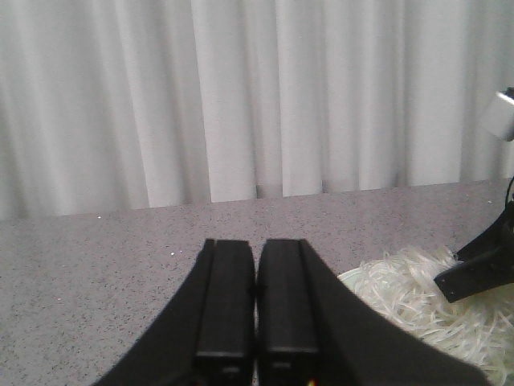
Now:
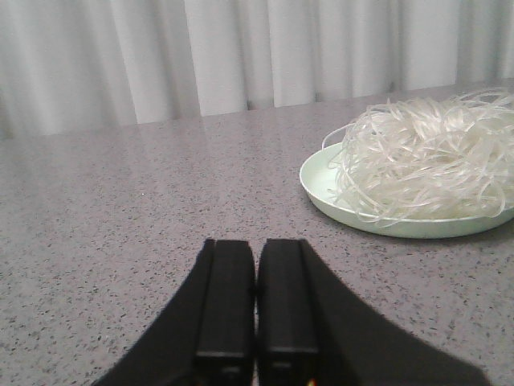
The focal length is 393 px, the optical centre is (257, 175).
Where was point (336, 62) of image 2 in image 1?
[344, 155]
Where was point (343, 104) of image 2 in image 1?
[350, 200]
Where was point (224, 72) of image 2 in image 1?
[236, 162]
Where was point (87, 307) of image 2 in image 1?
out of view
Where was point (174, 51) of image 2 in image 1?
[189, 139]
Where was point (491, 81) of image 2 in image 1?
[494, 181]
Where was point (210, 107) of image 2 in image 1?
[220, 194]
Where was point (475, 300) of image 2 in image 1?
out of view
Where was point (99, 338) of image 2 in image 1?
out of view
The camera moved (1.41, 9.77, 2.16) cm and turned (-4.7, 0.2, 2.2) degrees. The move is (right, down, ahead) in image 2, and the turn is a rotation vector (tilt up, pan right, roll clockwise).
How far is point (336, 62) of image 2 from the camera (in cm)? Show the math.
Same point in image 1: (344, 155)
Lens distortion: small
Corrected for the turn = (344, 155) rotated by (4.7, -0.2, -2.2) degrees = (342, 119)
Shift in y = 119 - 62 = 57 px
Pixels from centre = 119 - 175 = -56 px
Depth = (focal length × move down - pixels from centre × move ahead) / shift = (393 × 9.77 - (-56) × 2.16) / 57 = (3839.61 - (-120.96)) / 57 = 3960.57 / 57 = 69.5 cm
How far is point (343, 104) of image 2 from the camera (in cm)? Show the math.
Same point in image 1: (350, 200)
Lens distortion: small
Corrected for the turn = (350, 200) rotated by (4.7, -0.2, -2.2) degrees = (349, 164)
Shift in y = 164 - 104 = 60 px
Pixels from centre = 164 - 175 = -11 px
Depth = (focal length × move down - pixels from centre × move ahead) / shift = (393 × 9.77 - (-11) × 2.16) / 60 = (3839.61 - (-23.76)) / 60 = 3863.37 / 60 = 64.4 cm
